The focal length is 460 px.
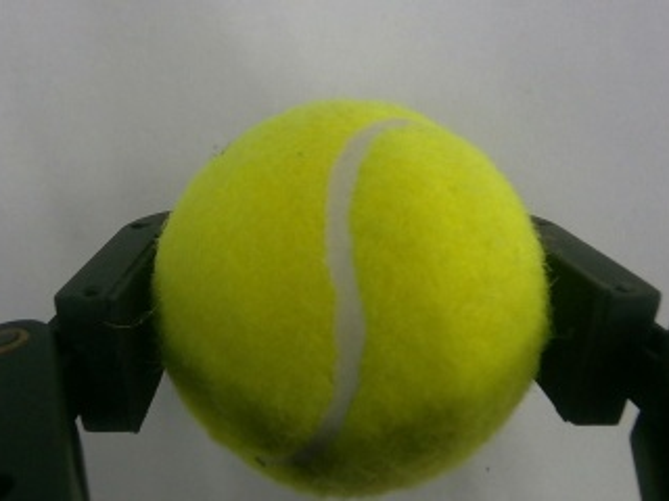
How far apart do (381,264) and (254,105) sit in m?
0.075

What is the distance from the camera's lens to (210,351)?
66 mm

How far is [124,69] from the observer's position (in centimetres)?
11.7

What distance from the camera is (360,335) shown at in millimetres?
61

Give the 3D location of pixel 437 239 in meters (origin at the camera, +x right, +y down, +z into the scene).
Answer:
(0.014, -0.002, 0.064)

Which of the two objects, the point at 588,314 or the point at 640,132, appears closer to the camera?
the point at 588,314

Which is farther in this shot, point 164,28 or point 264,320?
point 164,28

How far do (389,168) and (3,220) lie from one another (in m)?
0.112

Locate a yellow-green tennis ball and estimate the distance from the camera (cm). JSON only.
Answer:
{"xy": [352, 299], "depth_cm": 6.2}

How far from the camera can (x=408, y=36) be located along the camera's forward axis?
120mm

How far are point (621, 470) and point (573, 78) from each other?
10.7 centimetres

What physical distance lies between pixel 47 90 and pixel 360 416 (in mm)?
117

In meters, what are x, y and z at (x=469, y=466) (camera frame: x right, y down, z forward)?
(0.037, 0.060, 0.128)

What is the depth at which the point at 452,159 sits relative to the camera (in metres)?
0.073

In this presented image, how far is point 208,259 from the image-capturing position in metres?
0.067

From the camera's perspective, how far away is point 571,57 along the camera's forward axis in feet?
0.400

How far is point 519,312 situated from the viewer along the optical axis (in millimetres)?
70
